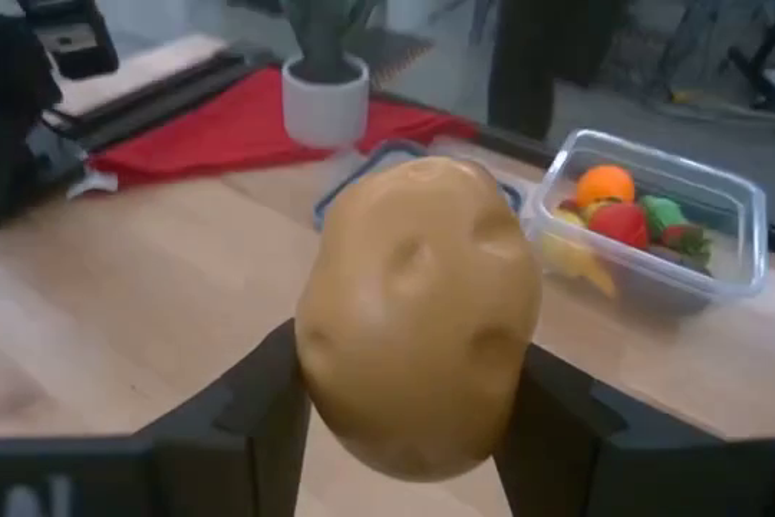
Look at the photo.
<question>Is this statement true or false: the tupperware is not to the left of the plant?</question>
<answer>True.</answer>
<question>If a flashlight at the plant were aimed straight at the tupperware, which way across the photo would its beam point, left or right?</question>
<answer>Right.</answer>
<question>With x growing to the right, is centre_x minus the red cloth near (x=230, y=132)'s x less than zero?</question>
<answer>No.</answer>
